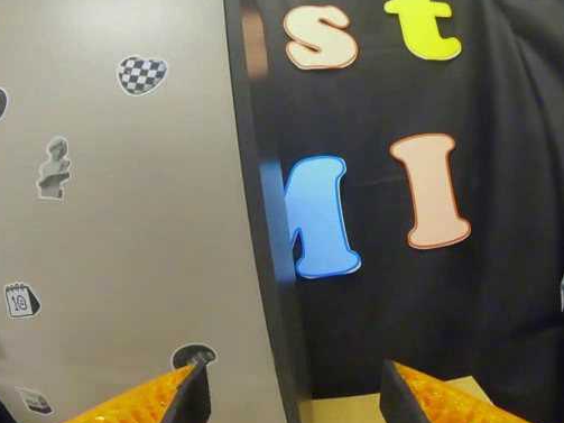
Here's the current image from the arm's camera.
Give the depth of the spot at pixel <181, 149> relative to the camera. Use a full sentence.
The spot at pixel <181, 149> is at a depth of 294 mm.

Q: distance between the spot at pixel <491, 63> and the spot at pixel <303, 39>? Use a full sentence.
The spot at pixel <491, 63> and the spot at pixel <303, 39> sit about 503 mm from each other.

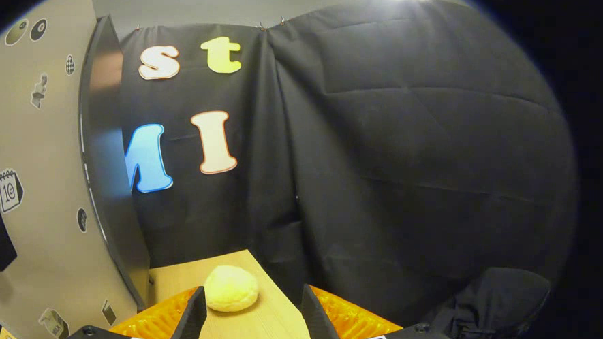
Give the depth of the spot at pixel <165, 211> relative to the camera. Use a full sentence.
The spot at pixel <165, 211> is at a depth of 673 mm.

Q: distance between the spot at pixel <418, 263> and the spot at pixel <362, 162>? Use a full sentence.
The spot at pixel <418, 263> and the spot at pixel <362, 162> sit about 458 mm from each other.

